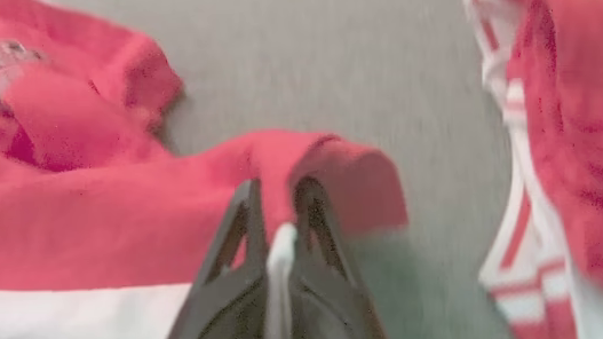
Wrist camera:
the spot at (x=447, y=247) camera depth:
199 mm
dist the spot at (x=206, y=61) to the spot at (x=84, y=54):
60 mm
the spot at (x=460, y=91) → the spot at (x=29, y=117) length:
175 mm
